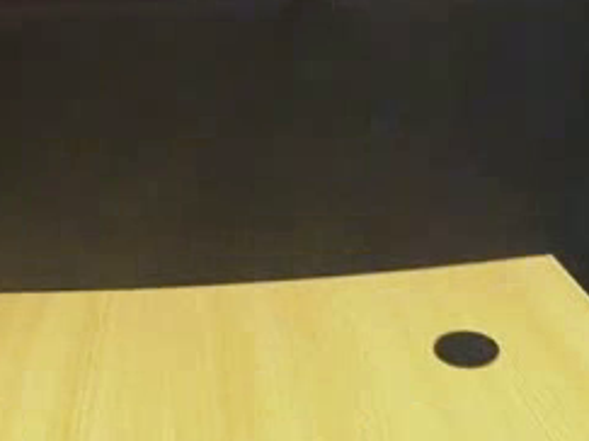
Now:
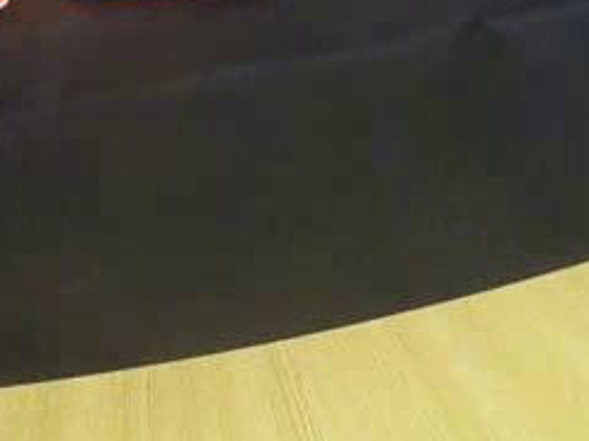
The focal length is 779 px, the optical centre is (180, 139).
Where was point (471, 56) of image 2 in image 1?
[300, 25]
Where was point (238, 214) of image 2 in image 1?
[48, 152]
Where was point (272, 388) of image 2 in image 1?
[60, 331]
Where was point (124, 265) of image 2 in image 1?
out of view
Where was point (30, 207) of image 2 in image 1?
out of view
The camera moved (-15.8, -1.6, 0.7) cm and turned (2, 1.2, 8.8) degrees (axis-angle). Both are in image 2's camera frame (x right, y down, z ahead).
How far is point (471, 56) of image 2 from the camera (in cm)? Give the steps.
Same point in image 1: (300, 25)
Lens distortion: too large to triangulate
Depth by eye ≈ 56.1 cm
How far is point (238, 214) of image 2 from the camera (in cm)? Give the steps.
Same point in image 1: (48, 152)
Lens distortion: too large to triangulate
Depth by eye ≈ 60.2 cm
